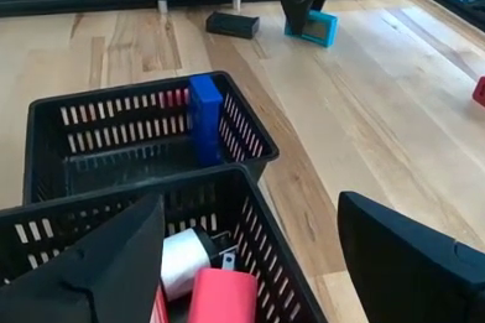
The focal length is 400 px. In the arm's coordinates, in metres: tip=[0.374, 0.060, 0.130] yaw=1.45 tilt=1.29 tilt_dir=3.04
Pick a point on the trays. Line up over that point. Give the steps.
Trays: pixel (126, 139)
Spot straight below the gripper: below the picture
Offset right in the picture ≈ -0.094 m
Offset up in the picture ≈ 0.185 m
Picture right, in the arm's axes = (cos(yaw), sin(yaw)) = (cos(1.45), sin(1.45)) = (0.121, 0.993)
Picture up, in the arm's axes = (-sin(yaw), cos(yaw)) = (-0.993, 0.121)
Move = offset right × picture right + offset up × picture up = -0.094 × (0.121, 0.993) + 0.185 × (-0.993, 0.121) = (-0.195, -0.071) m
Goal = tip + move = (0.374, 0.060) + (-0.195, -0.071) = (0.179, -0.011) m
Distance to move = √((-0.195)² + (-0.071)²) = 0.208 m
Already lined up (within 0.02 m)? 0.208 ≥ 0.02, so no
